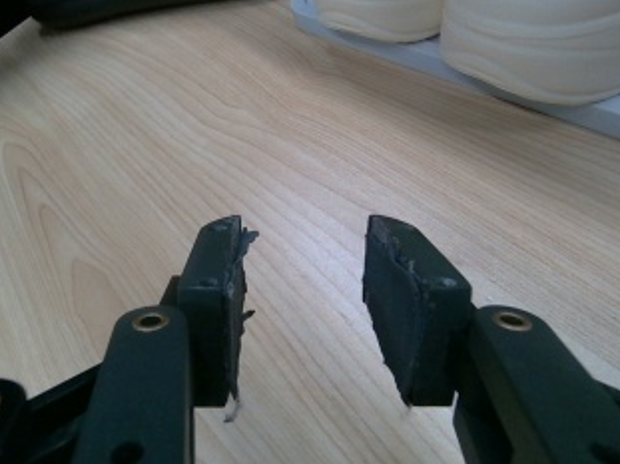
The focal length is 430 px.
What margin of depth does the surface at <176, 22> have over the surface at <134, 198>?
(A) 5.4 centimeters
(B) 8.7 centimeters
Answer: B
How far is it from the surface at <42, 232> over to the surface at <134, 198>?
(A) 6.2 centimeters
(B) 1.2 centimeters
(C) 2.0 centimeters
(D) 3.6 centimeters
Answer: A
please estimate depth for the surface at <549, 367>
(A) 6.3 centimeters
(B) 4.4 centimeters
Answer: A
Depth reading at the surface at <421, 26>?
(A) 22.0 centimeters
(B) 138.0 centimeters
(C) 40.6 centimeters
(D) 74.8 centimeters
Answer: A
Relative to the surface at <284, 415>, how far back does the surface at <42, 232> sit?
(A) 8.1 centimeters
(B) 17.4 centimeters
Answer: A
